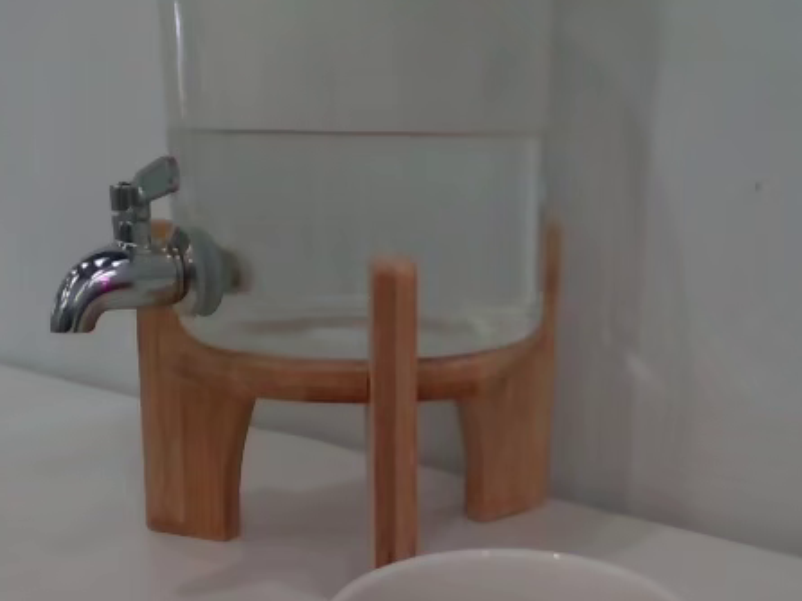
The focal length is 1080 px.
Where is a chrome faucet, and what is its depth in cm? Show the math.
Position in the image: (141, 270)
Edges: (53, 313), (197, 228)
Size in the image = √((197 − 53)² + (313 − 228)²) = 167 px
Real size ≈ 5.9 cm
Depth = focal length × real size ÷ size in the image = 1080 × 5.9 ÷ 167 = 38.2 cm
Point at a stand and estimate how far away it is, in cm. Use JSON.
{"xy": [186, 490], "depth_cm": 49.8}
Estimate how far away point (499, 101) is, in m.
0.408
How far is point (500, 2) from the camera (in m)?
0.402
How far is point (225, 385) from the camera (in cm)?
39.6
